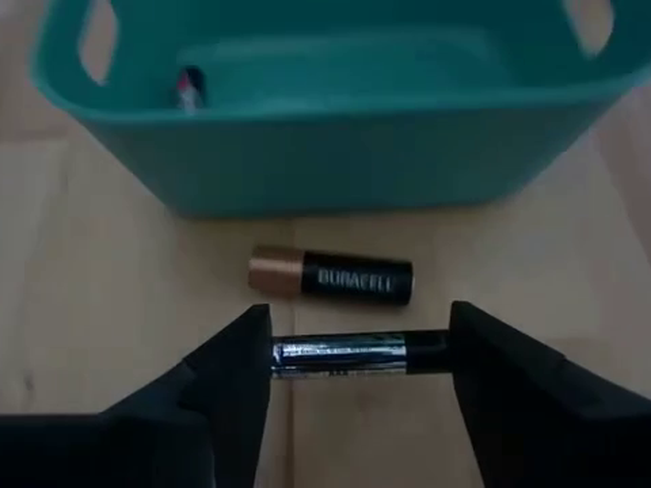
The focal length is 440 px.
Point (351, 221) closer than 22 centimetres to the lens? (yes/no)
Yes
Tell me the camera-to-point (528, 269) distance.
~14.2 centimetres
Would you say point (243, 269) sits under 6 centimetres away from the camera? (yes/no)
No
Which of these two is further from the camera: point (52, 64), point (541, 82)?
Point (541, 82)
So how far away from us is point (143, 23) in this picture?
~15.3 centimetres
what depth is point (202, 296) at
~14.0 centimetres
